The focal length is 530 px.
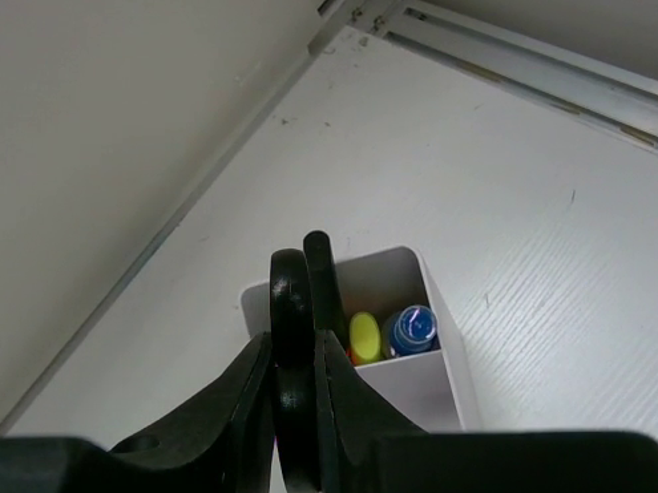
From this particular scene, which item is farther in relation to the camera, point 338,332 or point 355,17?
point 355,17

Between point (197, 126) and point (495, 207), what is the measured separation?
10.84 inches

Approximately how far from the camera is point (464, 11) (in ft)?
1.602

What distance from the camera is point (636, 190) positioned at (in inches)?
13.73

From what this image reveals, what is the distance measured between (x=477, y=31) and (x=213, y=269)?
1.013ft

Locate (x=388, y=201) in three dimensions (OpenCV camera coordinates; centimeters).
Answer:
(4.7, -3.5, 41.6)

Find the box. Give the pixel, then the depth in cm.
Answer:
(447, 378), 24.8 cm

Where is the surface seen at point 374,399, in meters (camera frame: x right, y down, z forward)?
(0.008, 0.028, 0.093)

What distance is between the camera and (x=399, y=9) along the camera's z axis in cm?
51.4

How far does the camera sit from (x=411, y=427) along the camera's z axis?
8.1 cm

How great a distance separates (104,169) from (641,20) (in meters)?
0.420

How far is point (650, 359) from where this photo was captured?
12.04 inches

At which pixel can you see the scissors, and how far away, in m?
(291, 351), 0.116 m

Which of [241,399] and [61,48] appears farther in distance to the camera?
[61,48]

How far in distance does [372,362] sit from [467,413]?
0.171ft

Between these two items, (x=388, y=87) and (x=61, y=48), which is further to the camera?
(x=388, y=87)

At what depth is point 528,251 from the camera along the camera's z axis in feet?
1.177

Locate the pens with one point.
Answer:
[364, 335]

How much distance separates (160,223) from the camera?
0.505 metres

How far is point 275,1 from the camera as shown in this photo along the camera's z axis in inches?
18.86
